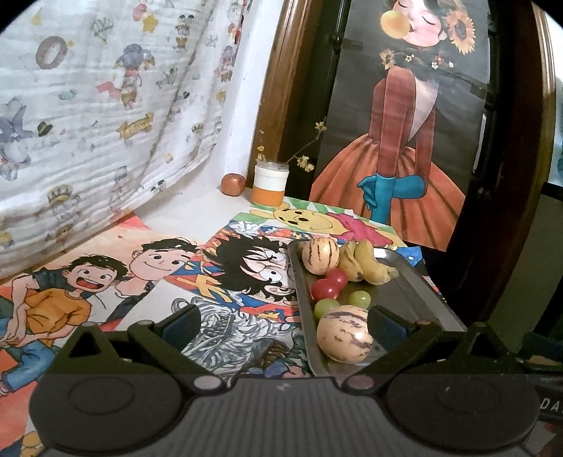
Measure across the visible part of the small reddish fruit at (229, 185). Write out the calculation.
Actual span ≈ 6.7 cm
Opposite edges: (220, 185), (246, 185)
Apparent span = 246 - 220 = 26 px
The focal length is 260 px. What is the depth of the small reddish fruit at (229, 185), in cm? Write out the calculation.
Depth = focal length × actual span / apparent span = 260 × 6.7 / 26 = 67.0 cm
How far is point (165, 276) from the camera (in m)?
0.26
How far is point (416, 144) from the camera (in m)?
0.79
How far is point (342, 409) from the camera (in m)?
0.05
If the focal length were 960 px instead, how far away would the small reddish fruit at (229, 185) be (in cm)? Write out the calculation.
Depth = focal length × actual span / apparent span = 960 × 6.7 / 26 = 247.4 cm
